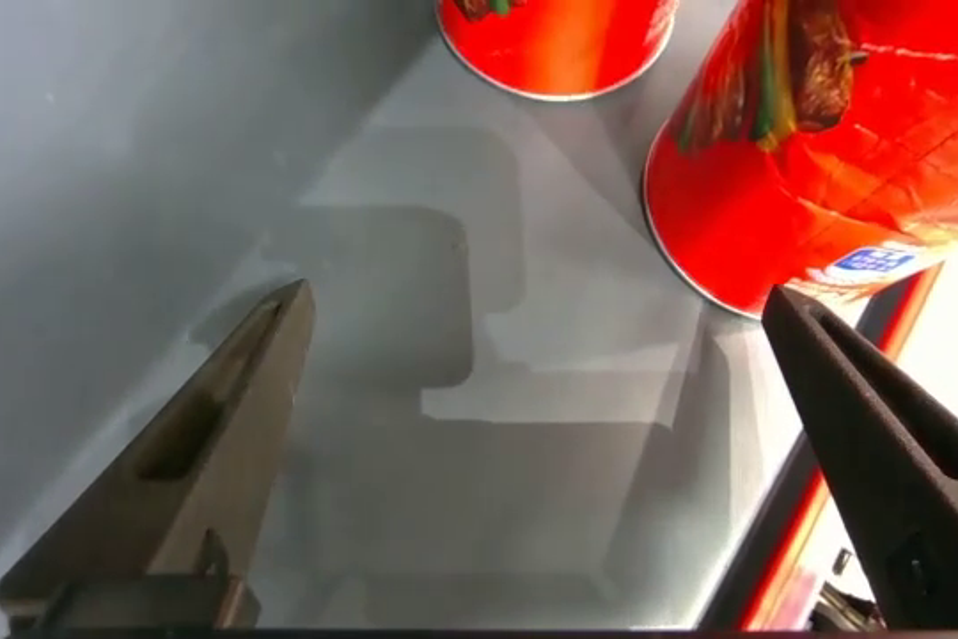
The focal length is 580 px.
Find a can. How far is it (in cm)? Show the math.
Position in the image: (557, 50)
Edges: (451, 50), (660, 50)
Size in pixels = 660 - 451 = 209 px
Real size ~ 5.6 cm
Distance = focal length * real size / size in pixels = 580 * 5.6 / 209 = 15.5 cm
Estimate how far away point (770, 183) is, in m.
0.108
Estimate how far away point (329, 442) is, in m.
0.135
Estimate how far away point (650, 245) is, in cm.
14.7
